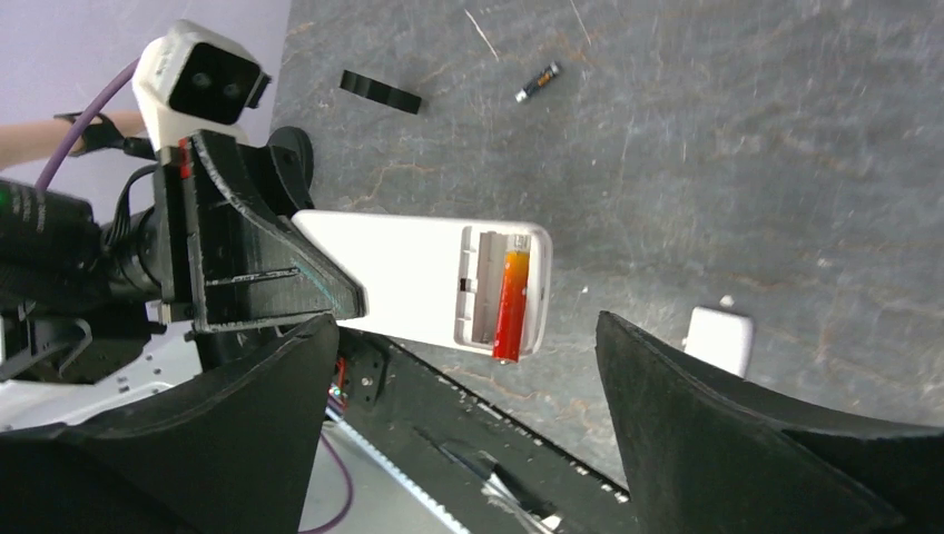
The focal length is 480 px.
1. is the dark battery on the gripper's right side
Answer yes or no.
yes
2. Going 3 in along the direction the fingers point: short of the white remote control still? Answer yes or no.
no
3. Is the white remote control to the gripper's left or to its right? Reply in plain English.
Relative to my fingers, the white remote control is on my left.
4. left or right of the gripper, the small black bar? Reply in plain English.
Relative to the gripper, the small black bar is on the left.
